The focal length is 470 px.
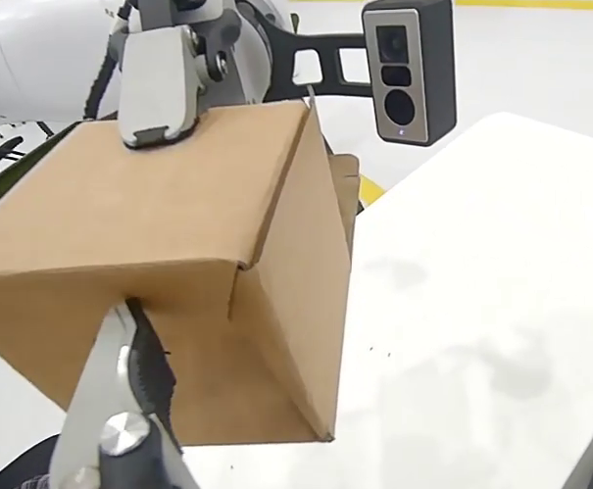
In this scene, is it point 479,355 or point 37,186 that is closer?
point 37,186

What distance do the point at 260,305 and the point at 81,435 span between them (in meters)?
0.047

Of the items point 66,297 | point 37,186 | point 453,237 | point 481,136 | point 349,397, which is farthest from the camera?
point 481,136

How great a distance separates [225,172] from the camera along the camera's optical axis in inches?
5.57

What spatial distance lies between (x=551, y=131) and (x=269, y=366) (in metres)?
0.532

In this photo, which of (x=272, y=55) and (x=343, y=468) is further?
(x=343, y=468)

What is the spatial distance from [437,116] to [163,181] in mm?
149

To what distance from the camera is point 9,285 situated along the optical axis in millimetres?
131

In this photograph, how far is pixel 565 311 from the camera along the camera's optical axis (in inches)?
14.63

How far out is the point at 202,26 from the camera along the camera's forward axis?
0.650ft

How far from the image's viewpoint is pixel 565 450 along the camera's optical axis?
0.980 feet

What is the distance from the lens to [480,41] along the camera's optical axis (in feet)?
6.478

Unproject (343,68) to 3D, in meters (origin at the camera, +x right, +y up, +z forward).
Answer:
(0.027, 0.107, 0.285)

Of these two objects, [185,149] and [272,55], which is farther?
[272,55]

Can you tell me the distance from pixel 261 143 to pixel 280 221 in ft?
0.105

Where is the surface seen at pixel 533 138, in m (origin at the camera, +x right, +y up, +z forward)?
(0.287, 0.136, 0.537)

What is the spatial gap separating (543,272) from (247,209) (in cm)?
37.3

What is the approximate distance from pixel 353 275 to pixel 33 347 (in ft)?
1.386

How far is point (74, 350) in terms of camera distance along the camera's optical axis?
0.145 m

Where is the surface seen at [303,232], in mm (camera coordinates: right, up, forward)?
(2, 4, 151)

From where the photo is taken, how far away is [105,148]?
16.7cm

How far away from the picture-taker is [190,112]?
164 mm

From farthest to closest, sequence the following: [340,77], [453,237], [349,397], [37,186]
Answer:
1. [453,237]
2. [349,397]
3. [340,77]
4. [37,186]
